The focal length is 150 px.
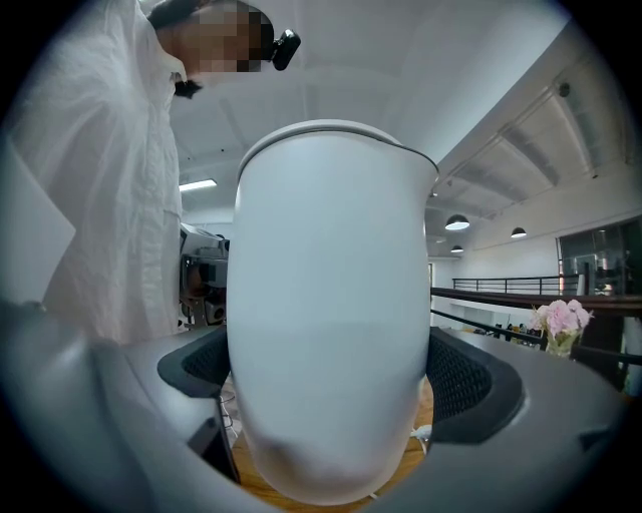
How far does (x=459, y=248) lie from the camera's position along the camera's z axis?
498.3cm

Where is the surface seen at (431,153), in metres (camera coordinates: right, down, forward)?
(1.111, -1.017, 1.164)

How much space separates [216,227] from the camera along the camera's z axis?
146.79 inches

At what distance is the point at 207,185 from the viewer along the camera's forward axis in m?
2.694

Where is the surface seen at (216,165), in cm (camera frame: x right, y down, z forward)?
(-258.5, -217.3, 296.2)

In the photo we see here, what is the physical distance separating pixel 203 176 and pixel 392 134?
177.07 inches

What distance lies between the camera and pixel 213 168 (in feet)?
9.966

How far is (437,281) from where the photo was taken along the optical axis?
5.945 meters

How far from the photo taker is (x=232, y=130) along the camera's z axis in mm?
2228

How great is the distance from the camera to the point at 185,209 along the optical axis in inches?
149.43

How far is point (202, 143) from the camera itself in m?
2.350

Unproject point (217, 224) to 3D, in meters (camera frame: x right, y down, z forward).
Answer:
(-2.937, -0.827, 3.735)

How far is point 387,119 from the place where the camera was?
6.320ft
